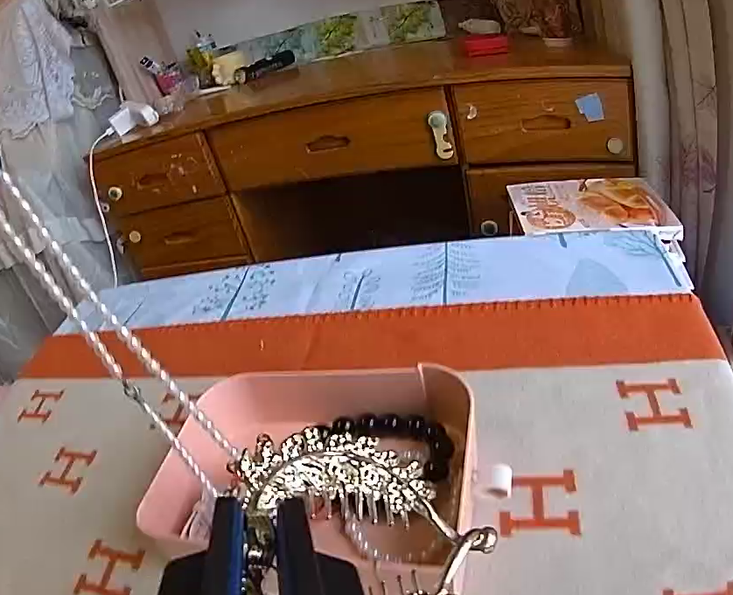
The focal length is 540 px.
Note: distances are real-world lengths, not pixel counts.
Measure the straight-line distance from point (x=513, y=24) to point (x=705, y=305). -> 76.2 cm
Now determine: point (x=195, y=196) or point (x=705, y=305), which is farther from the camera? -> point (x=195, y=196)
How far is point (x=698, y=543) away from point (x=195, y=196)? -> 113.0 cm
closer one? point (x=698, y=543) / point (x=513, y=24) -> point (x=698, y=543)
